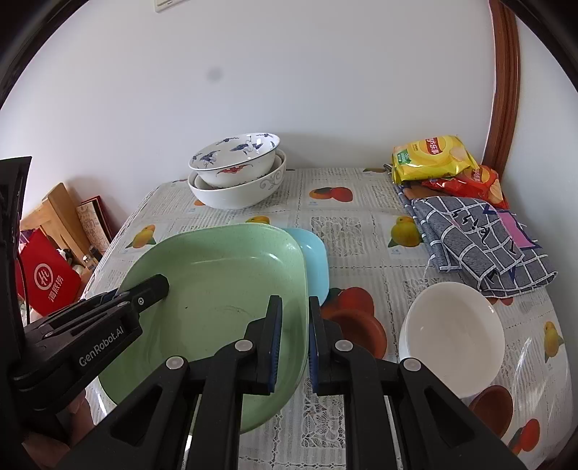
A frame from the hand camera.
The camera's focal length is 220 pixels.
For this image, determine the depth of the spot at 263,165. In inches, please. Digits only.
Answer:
14.2
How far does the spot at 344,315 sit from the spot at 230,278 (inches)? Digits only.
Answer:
4.8
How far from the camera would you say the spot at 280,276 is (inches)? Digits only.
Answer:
5.8
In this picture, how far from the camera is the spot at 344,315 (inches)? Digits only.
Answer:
8.5
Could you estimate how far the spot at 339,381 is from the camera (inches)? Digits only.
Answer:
2.6
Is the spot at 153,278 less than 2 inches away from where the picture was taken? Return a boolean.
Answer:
false
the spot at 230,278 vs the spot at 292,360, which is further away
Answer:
spot at 230,278
